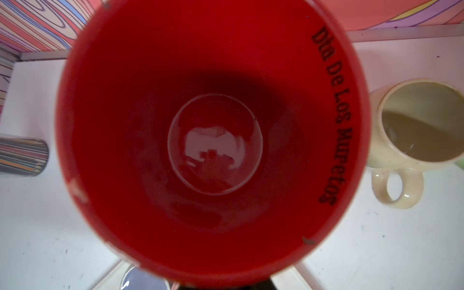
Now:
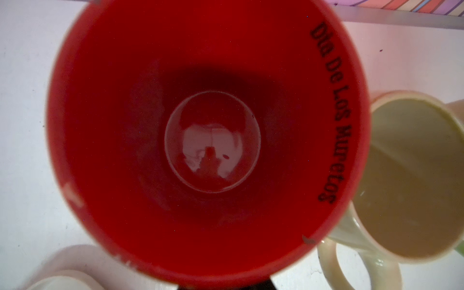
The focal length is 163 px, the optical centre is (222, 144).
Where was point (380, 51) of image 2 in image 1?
[437, 57]
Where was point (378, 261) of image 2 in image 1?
[406, 169]
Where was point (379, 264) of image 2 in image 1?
[407, 170]
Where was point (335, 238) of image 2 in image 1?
[380, 160]
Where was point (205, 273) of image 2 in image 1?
on the gripper
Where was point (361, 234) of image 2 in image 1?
[391, 147]
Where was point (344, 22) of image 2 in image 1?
[401, 39]
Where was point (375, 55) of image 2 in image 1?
[433, 60]
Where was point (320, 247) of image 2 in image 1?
[374, 183]
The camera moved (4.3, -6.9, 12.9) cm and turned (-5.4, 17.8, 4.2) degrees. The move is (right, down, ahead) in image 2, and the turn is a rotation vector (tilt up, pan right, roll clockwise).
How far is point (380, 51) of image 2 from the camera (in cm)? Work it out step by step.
Same point in image 1: (437, 57)
Lens distortion: small, but non-square pixels can throw off triangulation
Depth ≈ 18.7 cm
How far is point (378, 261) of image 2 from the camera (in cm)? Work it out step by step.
Same point in image 1: (406, 169)
Lens distortion: small, but non-square pixels can throw off triangulation
Depth ≈ 9.3 cm
